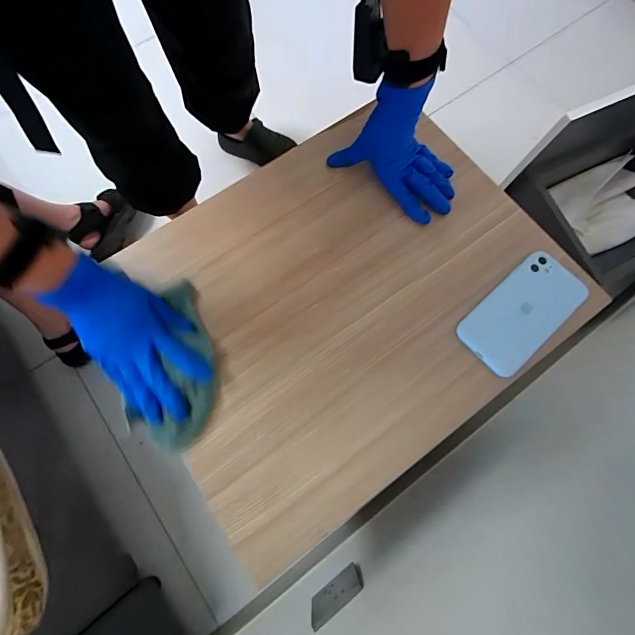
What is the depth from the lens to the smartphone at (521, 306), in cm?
42.4
